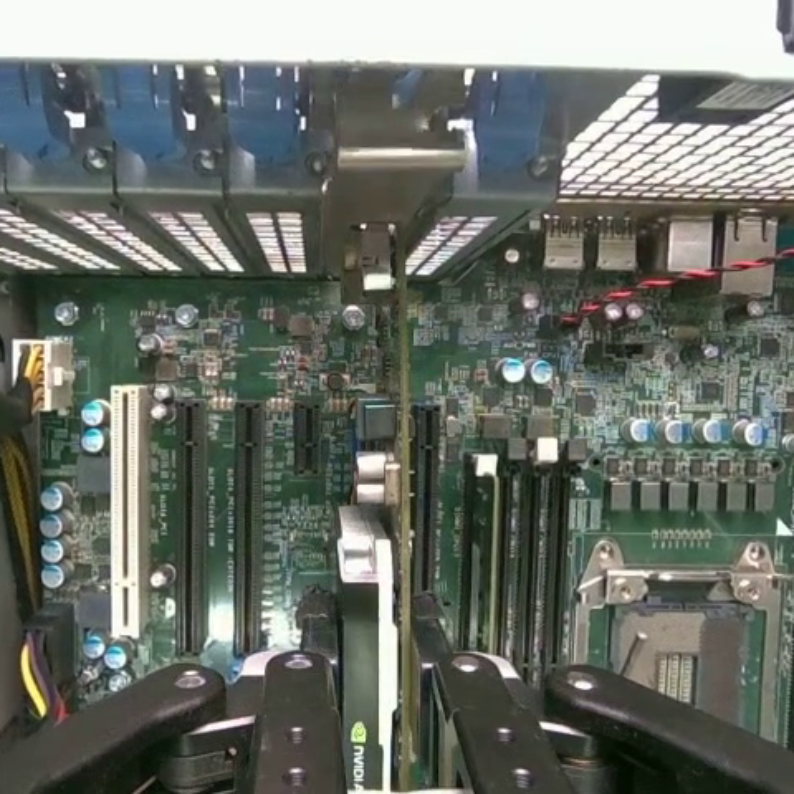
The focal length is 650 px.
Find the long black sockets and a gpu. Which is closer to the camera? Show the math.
Long black sockets: pixel (247, 531), depth: about 23.2 cm
Gpu: pixel (369, 597), depth: about 13.0 cm
Compare the depths: 13.0 < 23.2
Answer: gpu
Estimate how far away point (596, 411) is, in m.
0.233
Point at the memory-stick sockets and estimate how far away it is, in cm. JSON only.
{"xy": [515, 545], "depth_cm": 23.4}
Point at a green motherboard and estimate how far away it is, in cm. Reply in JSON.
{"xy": [282, 333], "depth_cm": 23.1}
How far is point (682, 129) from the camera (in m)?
0.139
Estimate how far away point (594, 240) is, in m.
0.217
